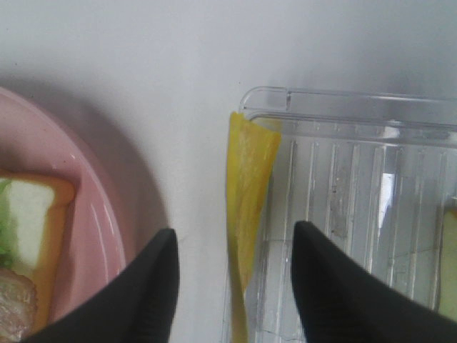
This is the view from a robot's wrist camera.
- sideways offset the upright yellow cheese slice at x=250, y=179 vs gripper
- 0.010 m to the right or so.
- Tool tip moves 0.017 m along its heading. Still short of the upright yellow cheese slice at x=250, y=179 afterwards?
- Yes.
